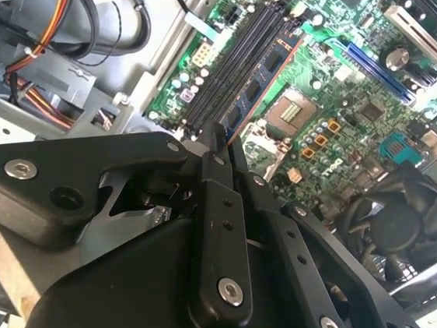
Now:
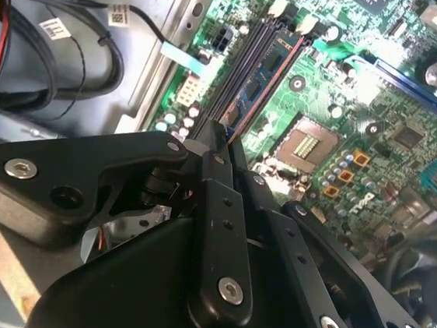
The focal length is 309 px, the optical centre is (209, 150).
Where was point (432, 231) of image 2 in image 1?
[382, 184]
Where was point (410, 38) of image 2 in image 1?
[376, 30]
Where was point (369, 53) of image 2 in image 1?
[345, 38]
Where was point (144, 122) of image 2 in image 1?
[161, 80]
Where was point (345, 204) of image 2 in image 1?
[319, 167]
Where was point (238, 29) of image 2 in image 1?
[246, 9]
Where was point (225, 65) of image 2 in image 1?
[232, 37]
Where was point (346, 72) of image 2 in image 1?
[326, 52]
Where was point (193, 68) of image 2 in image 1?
[208, 35]
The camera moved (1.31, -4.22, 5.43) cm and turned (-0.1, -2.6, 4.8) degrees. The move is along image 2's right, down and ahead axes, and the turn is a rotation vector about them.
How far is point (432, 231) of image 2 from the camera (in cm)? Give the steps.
Same point in image 1: (382, 184)
Lens distortion: small
Without the rotation = (382, 184) rotated by (0.1, 2.6, -4.8) degrees = (403, 169)
Shift in y = 169 - 231 = -62 px
Pixels from centre = 169 - 150 = 19 px
Depth = (focal length * move down - pixels from centre * move ahead) / shift = (309 * (-4.22) - 19 * 5.43) / (-62) = (-1303.98 - 103.17) / (-62) = -1407.15 / (-62) = 22.7 cm
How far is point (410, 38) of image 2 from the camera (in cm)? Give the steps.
Same point in image 1: (376, 30)
Lens distortion: small
Without the rotation = (376, 30) rotated by (0.1, 2.6, -4.8) degrees = (384, 12)
Shift in x = 384 - 410 = -26 px
Pixels from centre = 384 - 209 = 175 px
Depth = (focal length * move right - pixels from centre * move ahead) / shift = (309 * 1.31 - 175 * 5.43) / (-26) = (404.79 - 950.25) / (-26) = -545.46 / (-26) = 21.0 cm
